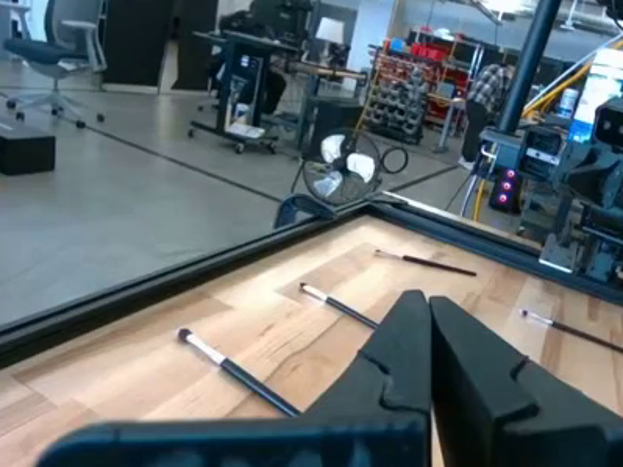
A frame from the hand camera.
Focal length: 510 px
depth order the point at (x=30, y=294) vs the point at (x=125, y=78) - farther: The point at (x=125, y=78).
the point at (x=3, y=81) depth value: 10.6 feet.
the point at (x=50, y=71) depth estimate: 10.8 feet.
measured depth of the point at (x=277, y=272): 1.4 feet.
